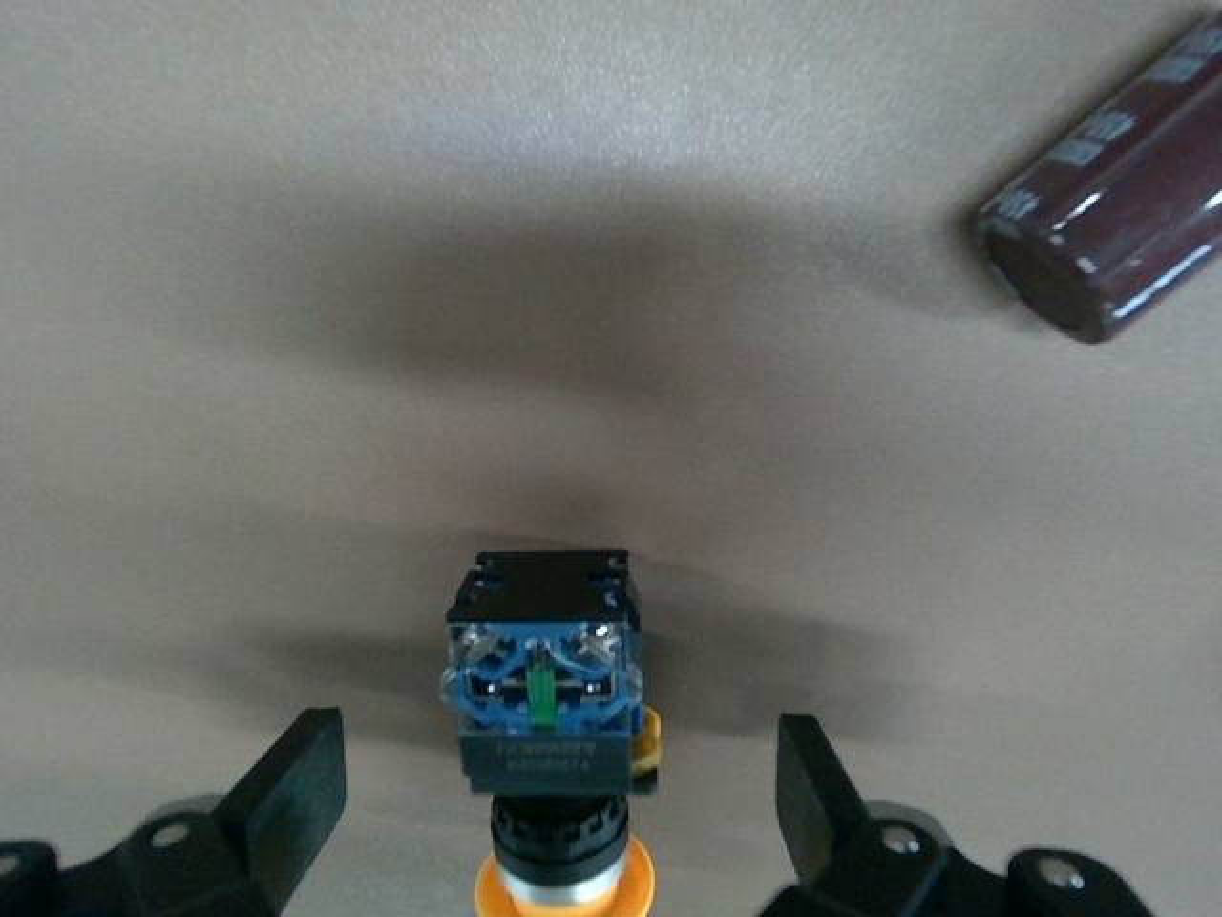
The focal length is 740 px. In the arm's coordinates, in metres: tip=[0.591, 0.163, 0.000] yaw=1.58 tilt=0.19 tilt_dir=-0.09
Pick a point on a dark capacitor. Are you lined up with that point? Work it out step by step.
Dark capacitor: pixel (1114, 218)
Spot straight below the gripper: (567, 730)
Offset right in the image ≈ 0.085 m
Offset up in the image ≈ 0.107 m
Image right, in the arm's axes = (cos(yaw), sin(yaw)) = (cos(1.58), sin(1.58)) = (-0.009, 1.000)
Image up, in the arm's axes = (-sin(yaw), cos(yaw)) = (-1.000, -0.009)
Move = offset right × image right + offset up × image up = 0.085 × (-0.009, 1.000) + 0.107 × (-1.000, -0.009) = (-0.108, 0.084) m
Goal = tip + move = (0.591, 0.163) + (-0.108, 0.084) = (0.483, 0.247) m
Length of the move = √((-0.108)² + 0.084²) = 0.137 m
Lined up (within 0.02 m)? 0.137 ≥ 0.02, so no
